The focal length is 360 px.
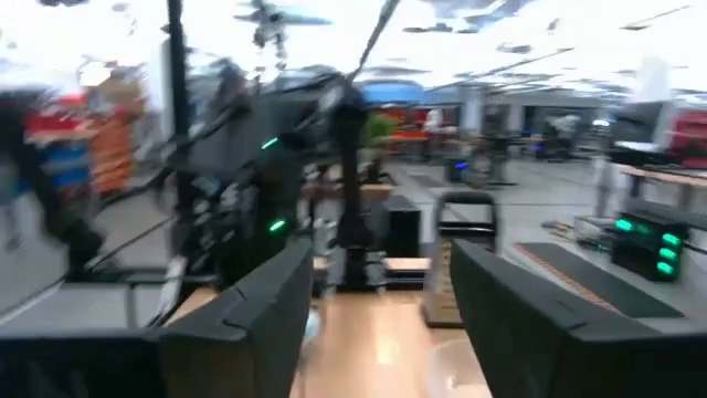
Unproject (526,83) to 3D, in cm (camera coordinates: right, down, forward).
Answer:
(231.4, -150.6, 467.3)

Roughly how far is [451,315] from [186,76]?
71.6 centimetres

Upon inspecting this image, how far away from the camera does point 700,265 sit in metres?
2.998

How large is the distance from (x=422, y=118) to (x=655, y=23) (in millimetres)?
2798

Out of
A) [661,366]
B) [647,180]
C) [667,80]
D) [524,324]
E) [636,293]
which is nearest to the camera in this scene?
[661,366]

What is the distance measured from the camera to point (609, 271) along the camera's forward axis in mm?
2905

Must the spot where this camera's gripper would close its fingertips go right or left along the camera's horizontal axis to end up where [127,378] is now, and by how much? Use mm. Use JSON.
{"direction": "left", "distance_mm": 32}

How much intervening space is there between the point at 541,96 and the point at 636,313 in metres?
3.305

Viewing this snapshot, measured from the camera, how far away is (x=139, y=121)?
13.906 ft

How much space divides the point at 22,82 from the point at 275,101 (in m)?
4.179

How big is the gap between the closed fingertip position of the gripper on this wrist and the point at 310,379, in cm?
47.1

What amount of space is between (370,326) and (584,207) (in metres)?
4.217

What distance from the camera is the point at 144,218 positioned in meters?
3.924

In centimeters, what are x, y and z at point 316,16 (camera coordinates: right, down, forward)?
(-42.4, -216.2, 421.9)

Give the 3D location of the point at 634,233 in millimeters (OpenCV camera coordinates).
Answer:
(2329, 303, 2888)

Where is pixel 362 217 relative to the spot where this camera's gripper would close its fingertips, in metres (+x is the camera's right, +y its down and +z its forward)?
(0.012, 0.024, 0.638)

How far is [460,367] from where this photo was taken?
510 mm

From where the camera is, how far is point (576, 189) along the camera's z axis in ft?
14.462

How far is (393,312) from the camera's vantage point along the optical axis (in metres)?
0.697

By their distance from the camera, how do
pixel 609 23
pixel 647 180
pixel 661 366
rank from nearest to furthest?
1. pixel 661 366
2. pixel 647 180
3. pixel 609 23

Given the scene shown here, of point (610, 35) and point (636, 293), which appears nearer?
point (636, 293)

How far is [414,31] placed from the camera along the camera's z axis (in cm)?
462.5

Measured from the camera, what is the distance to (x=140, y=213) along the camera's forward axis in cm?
406.6

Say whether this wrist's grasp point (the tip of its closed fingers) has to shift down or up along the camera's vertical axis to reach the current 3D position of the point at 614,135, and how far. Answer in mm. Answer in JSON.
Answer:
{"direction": "up", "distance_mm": 641}

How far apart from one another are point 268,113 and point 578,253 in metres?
3.705

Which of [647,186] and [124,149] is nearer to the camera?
[647,186]

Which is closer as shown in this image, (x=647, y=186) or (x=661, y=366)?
(x=661, y=366)
